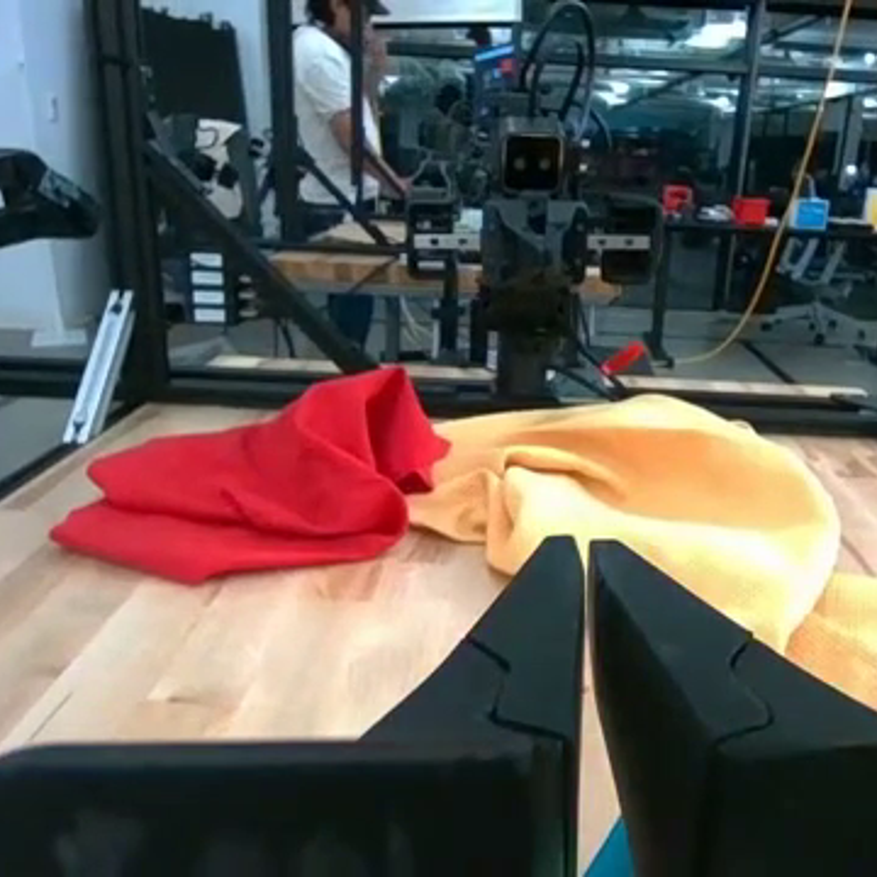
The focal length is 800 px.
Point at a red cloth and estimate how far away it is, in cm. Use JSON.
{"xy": [269, 495], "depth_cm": 52.7}
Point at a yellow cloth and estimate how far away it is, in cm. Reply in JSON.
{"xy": [654, 476], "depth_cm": 57.5}
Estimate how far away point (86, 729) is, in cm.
34.7
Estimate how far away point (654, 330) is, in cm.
478.4
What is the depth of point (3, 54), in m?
3.515
